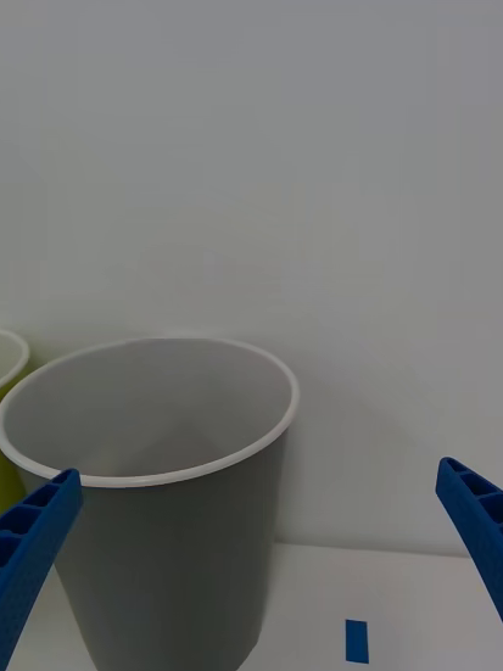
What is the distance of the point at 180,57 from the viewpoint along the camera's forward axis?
35.3 centimetres

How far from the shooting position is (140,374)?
43.0cm

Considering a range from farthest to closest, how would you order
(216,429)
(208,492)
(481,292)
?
(216,429) > (481,292) > (208,492)

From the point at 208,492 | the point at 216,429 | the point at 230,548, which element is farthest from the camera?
the point at 216,429

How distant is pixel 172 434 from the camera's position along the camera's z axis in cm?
45.2

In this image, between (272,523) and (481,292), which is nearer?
(272,523)

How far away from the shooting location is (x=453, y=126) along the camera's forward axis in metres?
0.343

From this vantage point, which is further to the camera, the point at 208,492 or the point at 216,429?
the point at 216,429

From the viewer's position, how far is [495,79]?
0.329 metres

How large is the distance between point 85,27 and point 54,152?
95 mm

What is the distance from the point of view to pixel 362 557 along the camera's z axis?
0.483m

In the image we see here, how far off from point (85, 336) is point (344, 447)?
268 mm

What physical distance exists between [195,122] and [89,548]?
306 mm

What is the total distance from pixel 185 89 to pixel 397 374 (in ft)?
0.951

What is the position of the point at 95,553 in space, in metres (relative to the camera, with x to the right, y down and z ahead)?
(-0.092, 0.129, 0.279)

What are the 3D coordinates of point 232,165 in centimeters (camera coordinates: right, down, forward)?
(-1.5, -13.3, 37.5)

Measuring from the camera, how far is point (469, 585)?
451 mm

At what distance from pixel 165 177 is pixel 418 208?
20.1cm

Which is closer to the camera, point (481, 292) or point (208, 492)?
point (208, 492)

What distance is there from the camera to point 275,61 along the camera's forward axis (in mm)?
344

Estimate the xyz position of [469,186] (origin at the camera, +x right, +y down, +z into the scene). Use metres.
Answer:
(0.164, -0.112, 0.357)

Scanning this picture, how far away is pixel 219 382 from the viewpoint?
427 mm

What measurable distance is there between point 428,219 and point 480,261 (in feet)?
0.179
